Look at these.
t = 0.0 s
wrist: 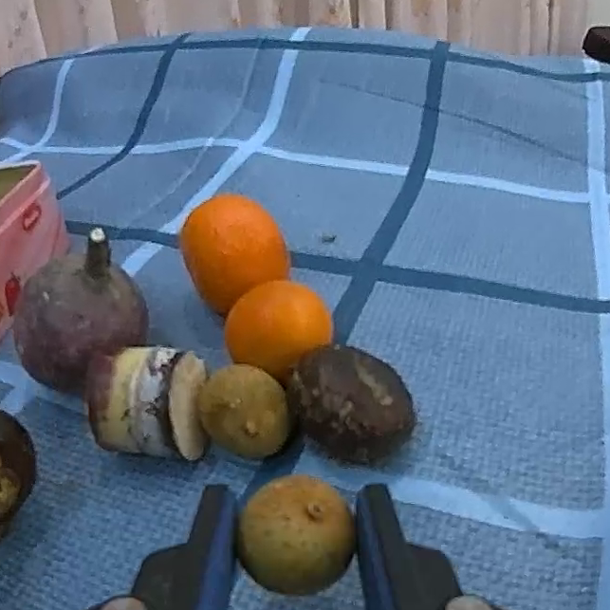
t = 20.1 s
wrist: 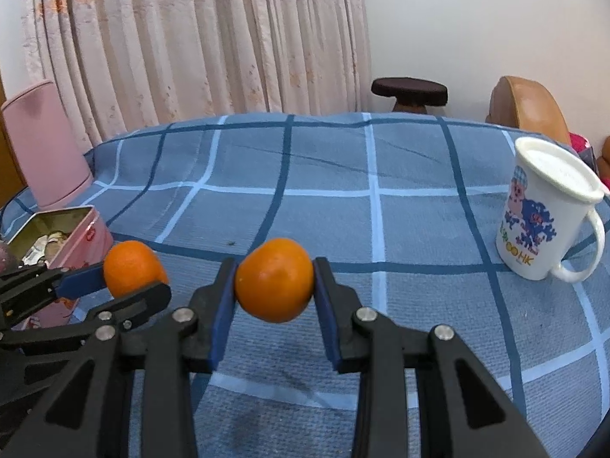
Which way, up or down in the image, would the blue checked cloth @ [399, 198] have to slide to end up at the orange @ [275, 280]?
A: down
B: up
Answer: A: down
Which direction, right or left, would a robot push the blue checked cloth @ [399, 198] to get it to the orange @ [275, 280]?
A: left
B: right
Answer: A: left
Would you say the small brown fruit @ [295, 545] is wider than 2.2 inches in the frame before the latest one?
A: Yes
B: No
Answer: B: No
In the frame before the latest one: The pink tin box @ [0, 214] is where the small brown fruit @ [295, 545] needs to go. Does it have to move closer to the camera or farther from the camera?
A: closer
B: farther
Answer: B: farther
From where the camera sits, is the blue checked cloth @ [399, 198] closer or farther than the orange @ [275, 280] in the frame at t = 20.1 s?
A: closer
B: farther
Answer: B: farther
